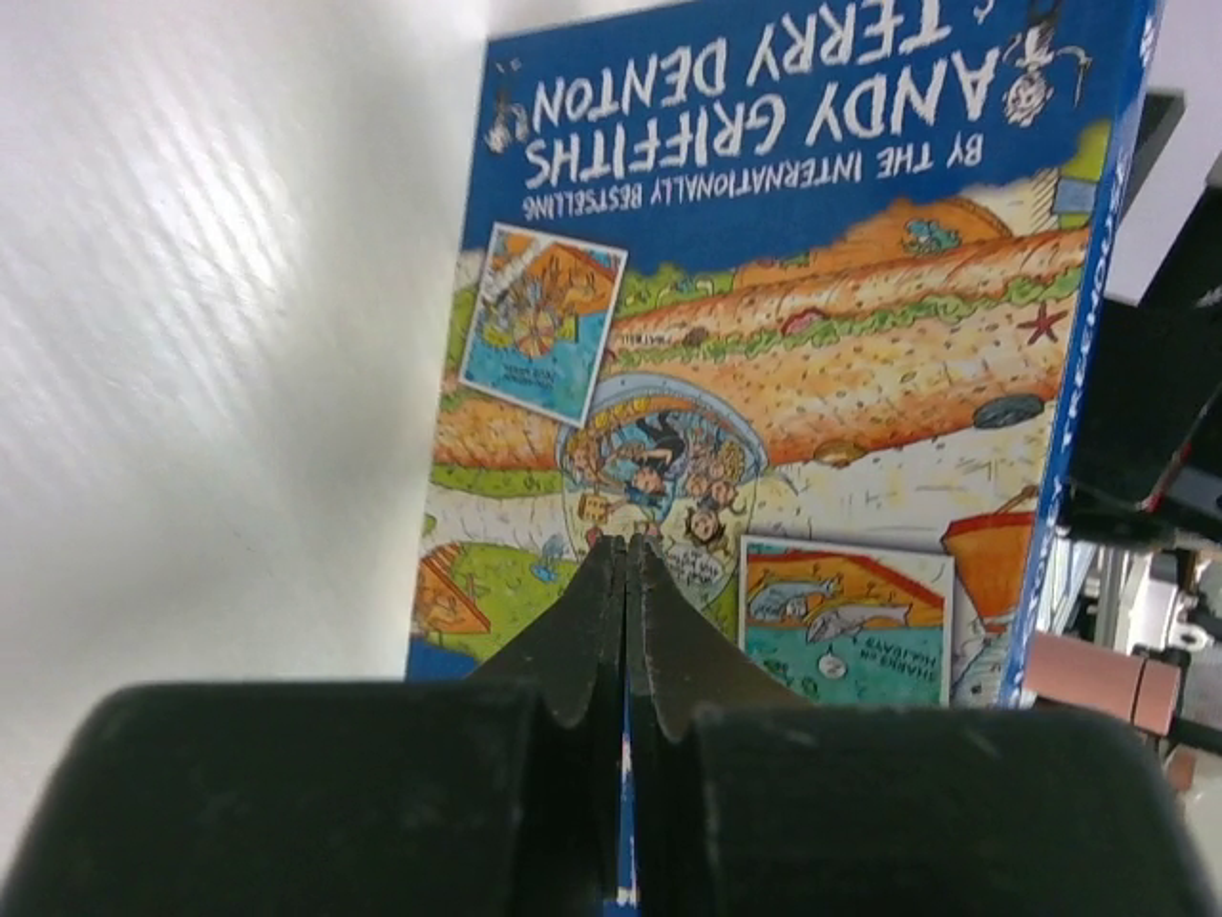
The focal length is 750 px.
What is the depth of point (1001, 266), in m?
0.123
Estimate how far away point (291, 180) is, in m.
0.146
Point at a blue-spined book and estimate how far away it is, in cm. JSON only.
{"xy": [783, 262], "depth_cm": 14.2}
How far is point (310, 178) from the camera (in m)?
0.148
